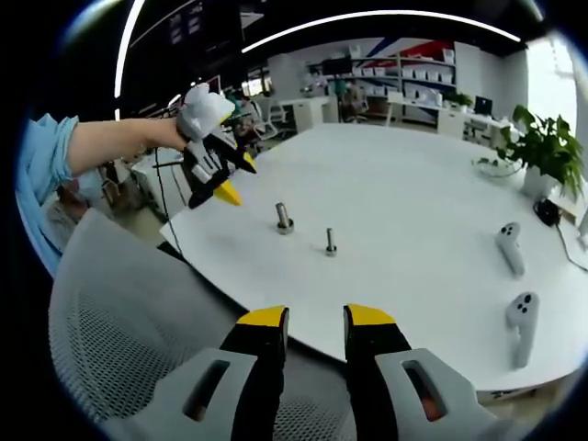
what is distance of the spot at (363, 291) to the camera
I need it in centimeters. -> about 28.1 centimetres
the depth at the spot at (348, 147) in centimeters? -> about 78.1 centimetres
Which is the more distant of the stud seen at (284, 218) and the spot at (341, 368)? Don't guess: give absent if it isn't shown. -> the stud seen at (284, 218)
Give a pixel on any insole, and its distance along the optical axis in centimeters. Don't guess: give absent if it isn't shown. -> absent
